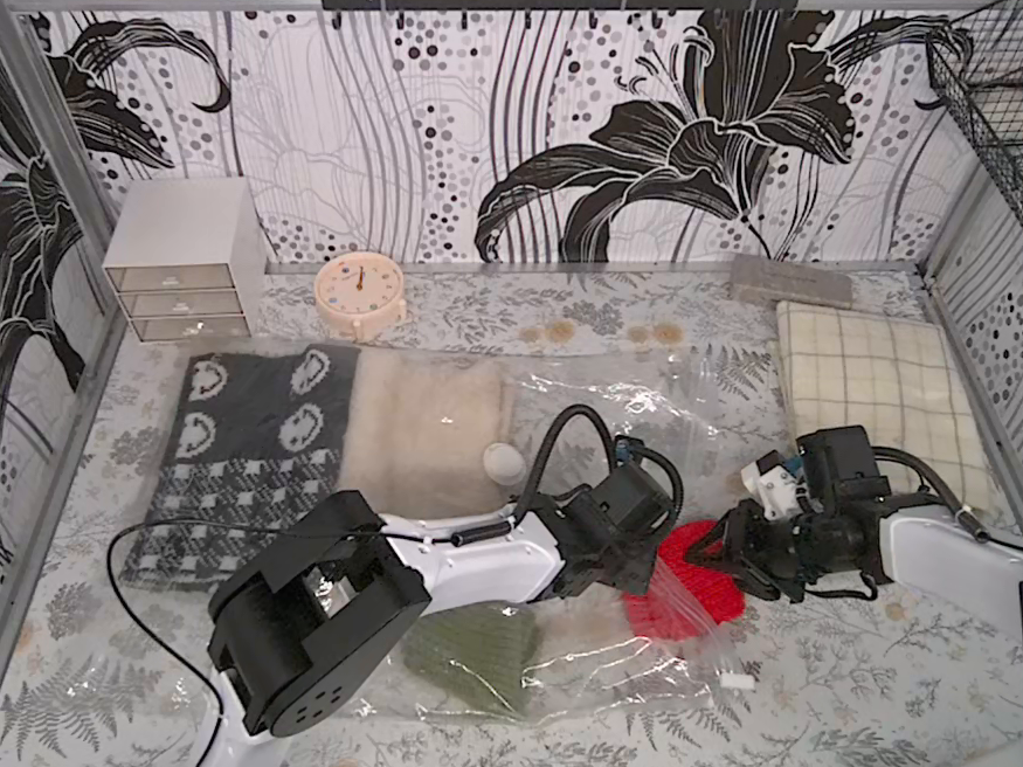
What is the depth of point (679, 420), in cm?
105.6
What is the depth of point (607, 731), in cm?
83.2
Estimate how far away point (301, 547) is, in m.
0.533
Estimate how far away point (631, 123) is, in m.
1.093
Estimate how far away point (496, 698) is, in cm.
80.6
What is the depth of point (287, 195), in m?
1.178
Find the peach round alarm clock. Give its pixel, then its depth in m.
(359, 295), 1.170 m
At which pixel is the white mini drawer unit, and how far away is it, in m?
(191, 253), 1.065 m
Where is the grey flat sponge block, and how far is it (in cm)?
(755, 276), 118.0 cm
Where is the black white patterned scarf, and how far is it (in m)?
(253, 433), 1.007 m
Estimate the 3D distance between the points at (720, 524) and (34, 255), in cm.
87.0
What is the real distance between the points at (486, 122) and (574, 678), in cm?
67.3
